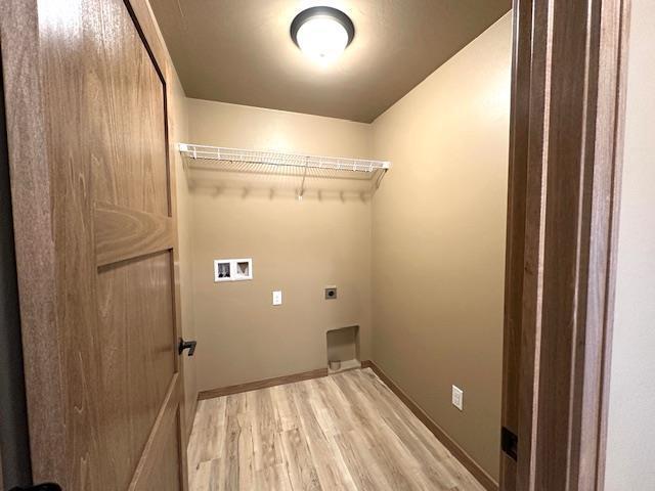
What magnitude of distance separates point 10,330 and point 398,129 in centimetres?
227

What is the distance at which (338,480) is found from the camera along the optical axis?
145 cm

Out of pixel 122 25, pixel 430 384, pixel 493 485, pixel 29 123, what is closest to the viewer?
pixel 29 123

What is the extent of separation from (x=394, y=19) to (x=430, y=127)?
0.68m

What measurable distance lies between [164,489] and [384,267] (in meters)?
1.93

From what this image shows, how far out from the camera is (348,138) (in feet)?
8.05

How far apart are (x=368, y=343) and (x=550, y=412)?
2.22 metres

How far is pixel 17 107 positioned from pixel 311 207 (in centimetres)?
205

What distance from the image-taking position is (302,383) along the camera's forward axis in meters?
2.36

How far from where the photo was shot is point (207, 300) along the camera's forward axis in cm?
212

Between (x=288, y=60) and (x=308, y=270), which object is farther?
(x=308, y=270)

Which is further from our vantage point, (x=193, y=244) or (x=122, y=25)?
(x=193, y=244)

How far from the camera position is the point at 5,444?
335 mm

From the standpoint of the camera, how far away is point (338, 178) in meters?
2.40

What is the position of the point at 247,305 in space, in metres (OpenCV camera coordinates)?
(-0.67, 0.50, 2.22)

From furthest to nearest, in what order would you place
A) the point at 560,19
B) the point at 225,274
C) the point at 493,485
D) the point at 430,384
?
the point at 225,274 → the point at 430,384 → the point at 493,485 → the point at 560,19

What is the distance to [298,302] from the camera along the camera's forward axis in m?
2.36

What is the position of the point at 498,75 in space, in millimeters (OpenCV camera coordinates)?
(840, -835, 1300)

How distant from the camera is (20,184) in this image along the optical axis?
0.32 m

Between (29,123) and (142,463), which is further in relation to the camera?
(142,463)

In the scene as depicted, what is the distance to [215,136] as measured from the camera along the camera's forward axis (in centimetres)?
209

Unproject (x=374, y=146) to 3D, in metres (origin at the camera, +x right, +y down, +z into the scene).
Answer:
(0.44, -0.93, 2.50)

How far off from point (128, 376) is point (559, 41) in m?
1.07
